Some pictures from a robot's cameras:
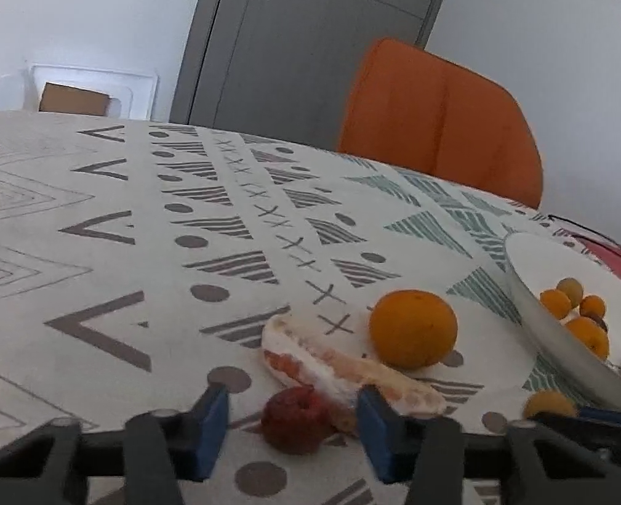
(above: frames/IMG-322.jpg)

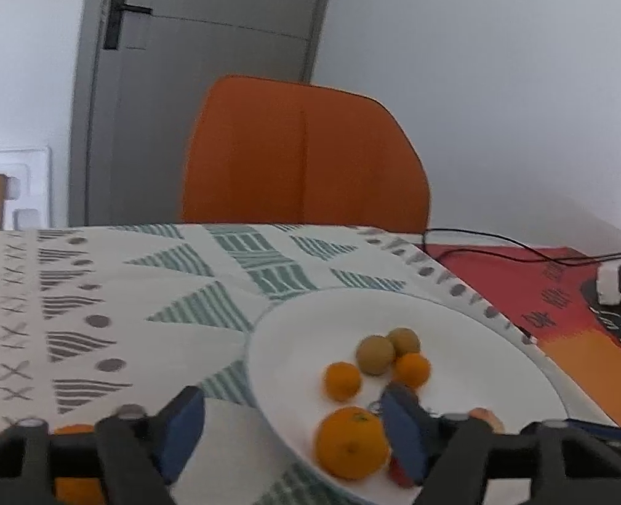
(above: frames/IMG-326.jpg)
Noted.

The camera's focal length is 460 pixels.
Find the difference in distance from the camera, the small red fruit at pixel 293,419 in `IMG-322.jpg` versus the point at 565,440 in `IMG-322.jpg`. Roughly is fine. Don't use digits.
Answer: seven centimetres
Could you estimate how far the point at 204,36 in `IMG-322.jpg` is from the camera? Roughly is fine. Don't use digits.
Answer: one hundred forty-one centimetres
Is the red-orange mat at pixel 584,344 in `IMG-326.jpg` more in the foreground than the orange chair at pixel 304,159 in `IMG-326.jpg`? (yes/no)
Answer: yes
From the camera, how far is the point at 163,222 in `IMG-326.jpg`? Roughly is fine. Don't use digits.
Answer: one hundred sixty-six centimetres
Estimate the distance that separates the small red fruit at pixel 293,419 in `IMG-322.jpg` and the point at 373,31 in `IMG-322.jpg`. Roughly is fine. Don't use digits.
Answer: one hundred seventy centimetres
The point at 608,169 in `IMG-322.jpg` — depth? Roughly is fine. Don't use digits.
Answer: ninety-three centimetres
